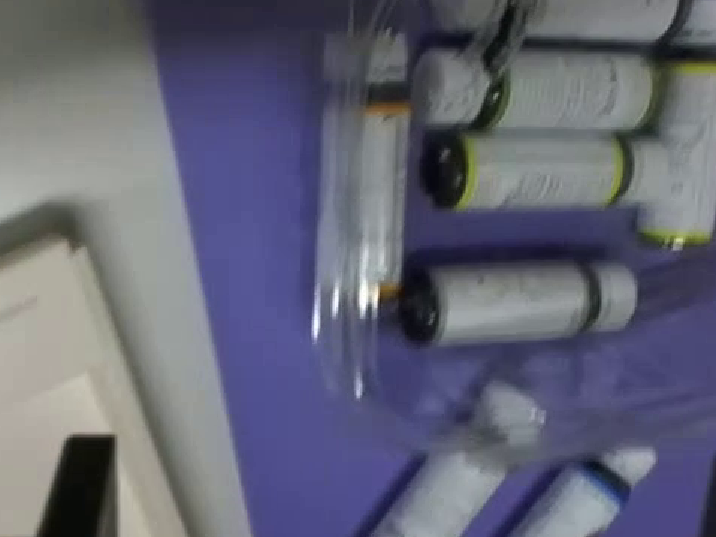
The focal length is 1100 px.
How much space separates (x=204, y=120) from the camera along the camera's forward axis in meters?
0.326

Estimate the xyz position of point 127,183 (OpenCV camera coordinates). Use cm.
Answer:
(-6.8, -2.5, 32.0)

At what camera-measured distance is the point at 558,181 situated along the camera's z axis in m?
0.353

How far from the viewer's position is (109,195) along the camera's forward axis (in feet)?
1.043

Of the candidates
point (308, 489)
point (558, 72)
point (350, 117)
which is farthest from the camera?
point (308, 489)

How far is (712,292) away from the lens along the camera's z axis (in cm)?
42.4

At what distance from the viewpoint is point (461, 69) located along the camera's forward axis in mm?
332

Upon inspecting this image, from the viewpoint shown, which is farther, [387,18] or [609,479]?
[609,479]

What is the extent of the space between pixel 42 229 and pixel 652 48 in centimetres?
19.9

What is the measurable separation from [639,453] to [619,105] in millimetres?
128

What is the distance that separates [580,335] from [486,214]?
0.184ft

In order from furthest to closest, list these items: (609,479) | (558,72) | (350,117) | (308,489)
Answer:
1. (609,479)
2. (308,489)
3. (558,72)
4. (350,117)

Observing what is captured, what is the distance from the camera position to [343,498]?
377 mm

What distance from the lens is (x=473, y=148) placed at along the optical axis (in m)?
0.339

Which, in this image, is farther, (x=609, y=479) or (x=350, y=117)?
(x=609, y=479)

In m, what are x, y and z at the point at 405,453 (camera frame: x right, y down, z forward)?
(0.016, 0.065, 0.383)

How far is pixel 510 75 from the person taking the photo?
33.9 centimetres

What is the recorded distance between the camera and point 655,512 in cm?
44.3

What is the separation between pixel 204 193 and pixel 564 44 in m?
0.120

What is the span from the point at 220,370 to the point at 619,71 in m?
0.153

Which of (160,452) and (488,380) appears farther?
(488,380)

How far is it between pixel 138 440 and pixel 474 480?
0.395ft

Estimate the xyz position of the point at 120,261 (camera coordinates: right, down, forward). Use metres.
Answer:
(-0.071, -0.002, 0.324)
